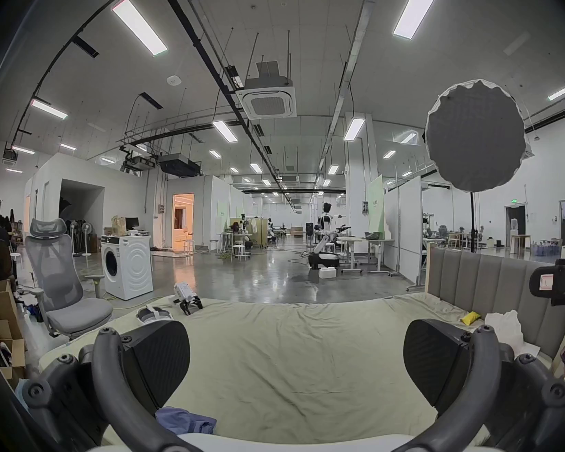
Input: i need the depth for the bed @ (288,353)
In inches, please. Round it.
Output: Around 27in.
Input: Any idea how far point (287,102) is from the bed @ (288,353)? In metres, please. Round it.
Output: My estimate is 3.72m.
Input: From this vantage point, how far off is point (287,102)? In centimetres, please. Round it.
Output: 312cm, roughly.
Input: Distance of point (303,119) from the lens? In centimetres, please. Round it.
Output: It's roughly 662cm from the lens.
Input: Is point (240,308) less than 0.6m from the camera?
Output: No.
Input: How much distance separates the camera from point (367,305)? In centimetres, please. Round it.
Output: About 111cm from the camera.
